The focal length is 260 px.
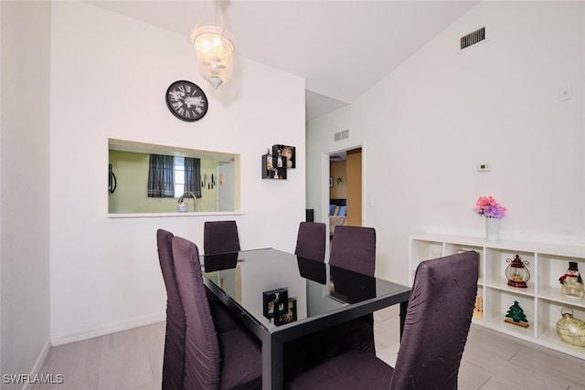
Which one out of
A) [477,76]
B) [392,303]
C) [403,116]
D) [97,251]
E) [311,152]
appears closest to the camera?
[392,303]

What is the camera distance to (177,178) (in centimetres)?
396

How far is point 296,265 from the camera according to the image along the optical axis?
1854 mm

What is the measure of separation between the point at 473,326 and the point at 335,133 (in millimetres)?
3367

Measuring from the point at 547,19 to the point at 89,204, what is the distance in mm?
4437

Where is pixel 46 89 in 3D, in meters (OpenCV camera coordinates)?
(-1.95, -0.83, 2.08)

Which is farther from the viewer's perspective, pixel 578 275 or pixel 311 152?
pixel 311 152

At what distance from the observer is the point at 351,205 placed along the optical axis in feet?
17.1

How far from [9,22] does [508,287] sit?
13.3ft

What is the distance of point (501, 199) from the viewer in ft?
8.79

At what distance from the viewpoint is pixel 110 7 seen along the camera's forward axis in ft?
7.89

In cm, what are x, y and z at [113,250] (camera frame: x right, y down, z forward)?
(-163, 51, 239)

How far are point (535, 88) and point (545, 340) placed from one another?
222 cm

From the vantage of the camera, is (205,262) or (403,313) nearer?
(403,313)

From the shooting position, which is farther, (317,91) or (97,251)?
(317,91)

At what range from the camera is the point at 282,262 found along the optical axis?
6.35 feet

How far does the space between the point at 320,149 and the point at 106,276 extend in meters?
3.81

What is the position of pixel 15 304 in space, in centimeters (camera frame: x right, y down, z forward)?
(-155, 61, 147)

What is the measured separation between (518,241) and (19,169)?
13.0 feet

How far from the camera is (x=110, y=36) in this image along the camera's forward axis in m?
2.44

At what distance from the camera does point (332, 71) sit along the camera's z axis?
12.1ft

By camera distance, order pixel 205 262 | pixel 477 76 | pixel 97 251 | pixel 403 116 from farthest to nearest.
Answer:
pixel 403 116, pixel 477 76, pixel 97 251, pixel 205 262

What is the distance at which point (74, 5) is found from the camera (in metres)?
2.29
